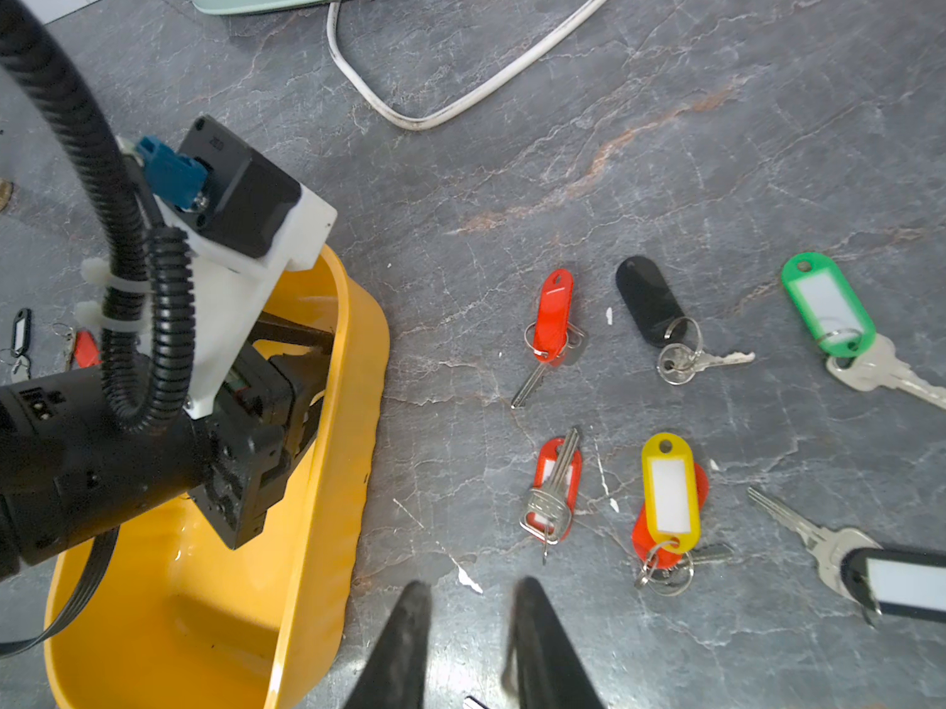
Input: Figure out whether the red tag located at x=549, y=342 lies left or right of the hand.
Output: right
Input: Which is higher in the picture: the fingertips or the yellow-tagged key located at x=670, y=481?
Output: The yellow-tagged key located at x=670, y=481
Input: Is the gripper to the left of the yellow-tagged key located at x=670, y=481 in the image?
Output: Yes
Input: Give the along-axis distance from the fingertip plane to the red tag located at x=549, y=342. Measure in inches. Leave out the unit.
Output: 5.4
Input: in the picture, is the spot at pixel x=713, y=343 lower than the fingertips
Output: No
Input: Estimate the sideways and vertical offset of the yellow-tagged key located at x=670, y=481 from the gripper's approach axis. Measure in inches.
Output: right 3.5, then down 2.0
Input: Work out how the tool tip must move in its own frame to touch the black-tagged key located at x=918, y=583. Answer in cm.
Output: right 17.1, then down 6.1, then forward 4.6
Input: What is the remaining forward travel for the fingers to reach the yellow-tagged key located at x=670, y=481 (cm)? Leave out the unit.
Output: 8.6
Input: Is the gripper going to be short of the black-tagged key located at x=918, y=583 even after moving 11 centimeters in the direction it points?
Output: No
